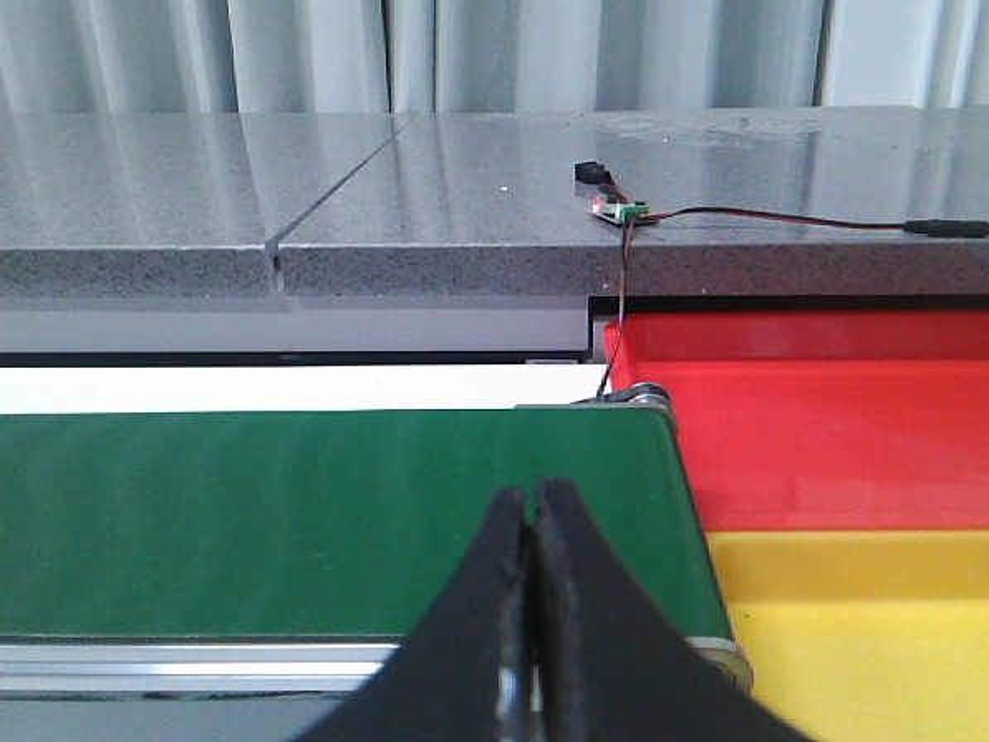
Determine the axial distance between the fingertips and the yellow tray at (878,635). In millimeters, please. 185 mm
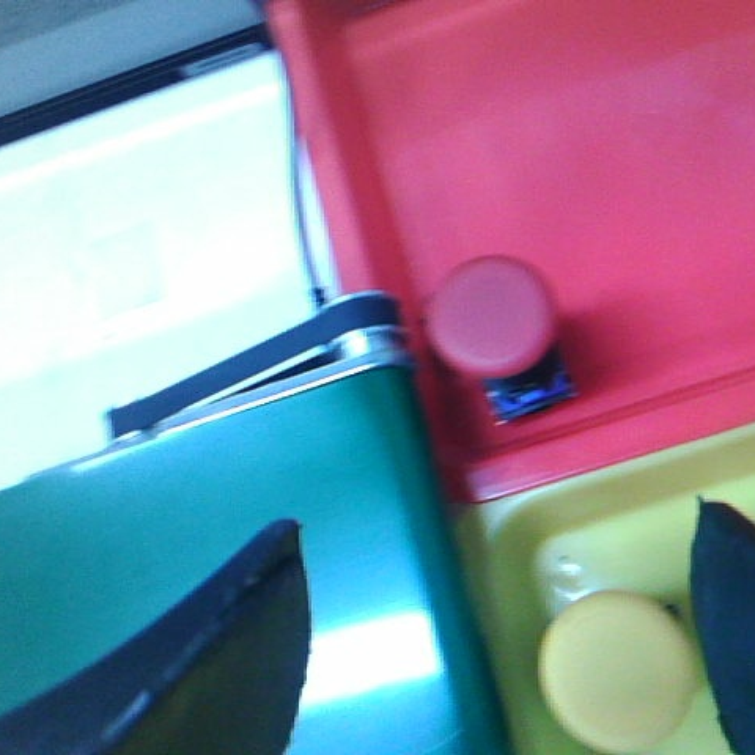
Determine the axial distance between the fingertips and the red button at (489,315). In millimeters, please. 117 mm
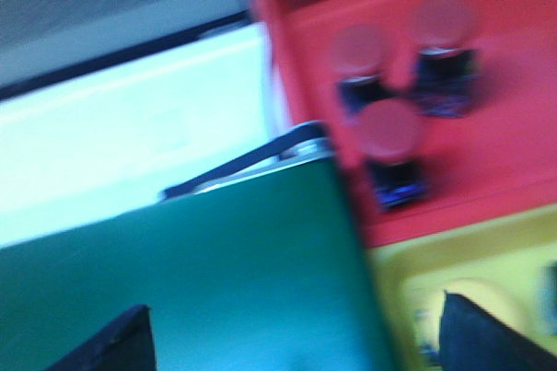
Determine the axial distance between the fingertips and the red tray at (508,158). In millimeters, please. 191 mm
